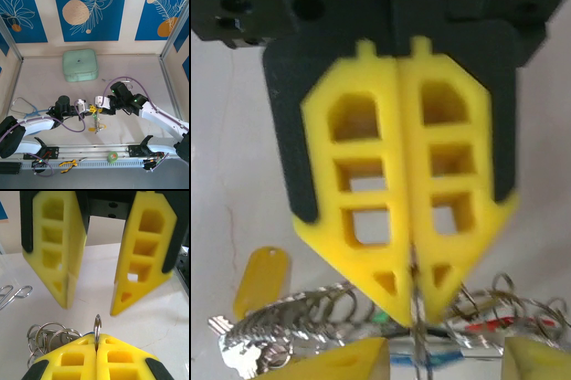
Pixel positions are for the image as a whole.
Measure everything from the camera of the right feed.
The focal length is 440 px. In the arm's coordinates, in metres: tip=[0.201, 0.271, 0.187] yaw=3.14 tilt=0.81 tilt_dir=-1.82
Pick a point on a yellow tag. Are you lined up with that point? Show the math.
Yellow tag: pixel (264, 276)
Where the gripper would land if it went straight down: (434, 357)
Error right in the image ≈ -0.065 m
Error up in the image ≈ 0.040 m
Image right, in the arm's axes = (cos(yaw), sin(yaw)) = (cos(3.14), sin(3.14)) = (-1.000, 0.002)
Image up, in the arm's axes = (-sin(yaw), cos(yaw)) = (-0.002, -1.000)
Move = error right × image right + error up × image up = -0.065 × (-1.000, 0.002) + 0.040 × (-0.002, -1.000) = (0.065, -0.040) m
Goal = tip + move = (0.201, 0.271) + (0.065, -0.040) = (0.266, 0.231) m
Length of the move = √(0.065² + (-0.040)²) = 0.076 m
Lined up (within 0.02 m)? 0.076 ≥ 0.02, so no
